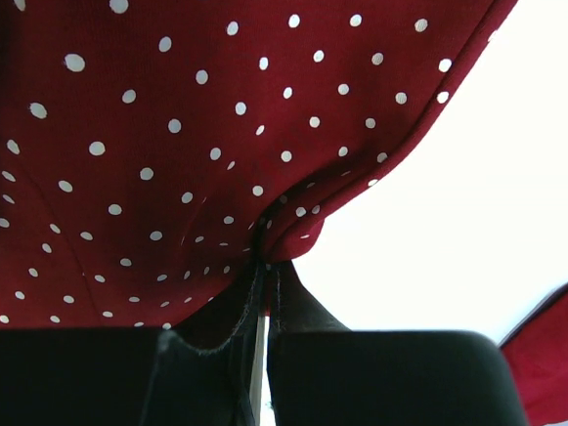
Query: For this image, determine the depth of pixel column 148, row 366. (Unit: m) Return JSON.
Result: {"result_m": 0.032}
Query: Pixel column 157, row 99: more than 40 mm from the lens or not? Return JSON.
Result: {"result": true}
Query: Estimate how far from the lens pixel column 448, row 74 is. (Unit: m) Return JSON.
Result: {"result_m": 0.116}
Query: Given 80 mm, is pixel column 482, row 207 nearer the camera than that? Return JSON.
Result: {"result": false}
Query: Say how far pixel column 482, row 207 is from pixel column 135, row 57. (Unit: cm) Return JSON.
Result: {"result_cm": 16.5}
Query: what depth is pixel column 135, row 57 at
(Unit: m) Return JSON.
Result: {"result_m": 0.088}
